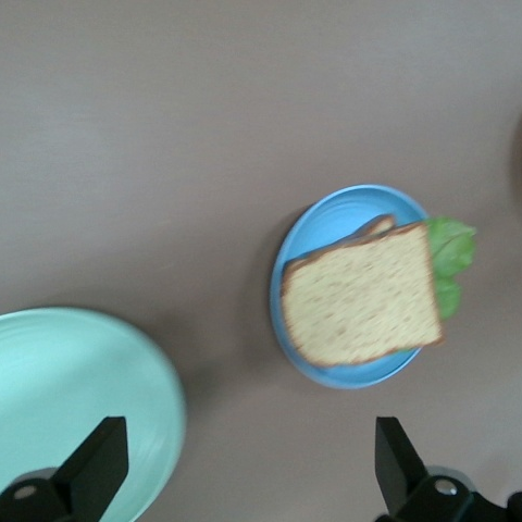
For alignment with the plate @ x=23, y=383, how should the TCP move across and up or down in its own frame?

18.0 cm left; 3.8 cm down.

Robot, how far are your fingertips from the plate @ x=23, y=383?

About 23.2 cm.

